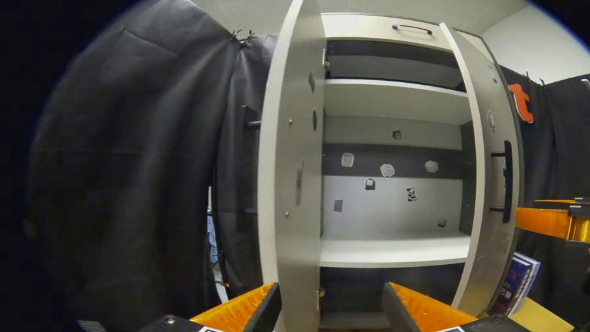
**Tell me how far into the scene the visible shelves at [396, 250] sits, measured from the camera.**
0.383 meters

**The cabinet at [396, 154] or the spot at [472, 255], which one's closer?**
the spot at [472, 255]

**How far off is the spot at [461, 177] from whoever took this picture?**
0.539 meters

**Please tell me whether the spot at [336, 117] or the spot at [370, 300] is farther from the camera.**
the spot at [336, 117]

